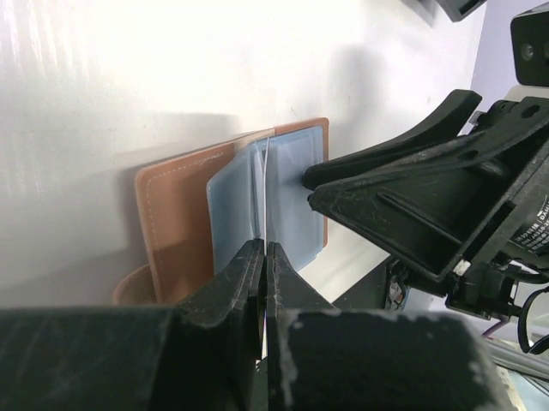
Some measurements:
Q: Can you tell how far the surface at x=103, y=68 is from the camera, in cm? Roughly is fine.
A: It's about 12 cm away.
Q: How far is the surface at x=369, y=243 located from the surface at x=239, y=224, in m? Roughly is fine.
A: That's roughly 0.23 m.
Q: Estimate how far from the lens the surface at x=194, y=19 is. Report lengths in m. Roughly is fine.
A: 0.15 m, roughly.
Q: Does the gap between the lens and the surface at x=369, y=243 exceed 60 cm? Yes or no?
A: No.
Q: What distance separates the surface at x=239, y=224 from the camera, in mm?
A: 187 mm from the camera.
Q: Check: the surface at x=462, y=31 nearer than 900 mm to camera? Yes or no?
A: Yes.
